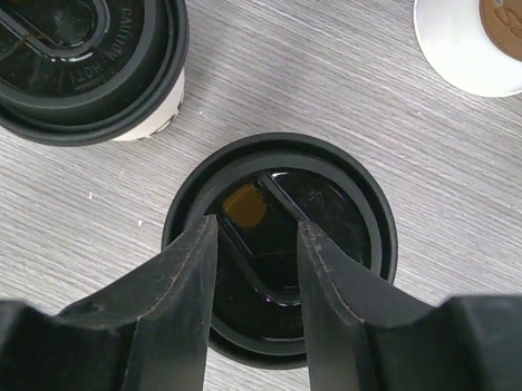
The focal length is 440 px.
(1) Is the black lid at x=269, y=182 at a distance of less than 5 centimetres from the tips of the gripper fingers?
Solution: yep
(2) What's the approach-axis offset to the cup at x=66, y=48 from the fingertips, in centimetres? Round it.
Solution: 5 centimetres
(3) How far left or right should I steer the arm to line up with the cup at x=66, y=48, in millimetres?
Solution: left 66 millimetres
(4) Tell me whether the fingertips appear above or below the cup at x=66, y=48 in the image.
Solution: below
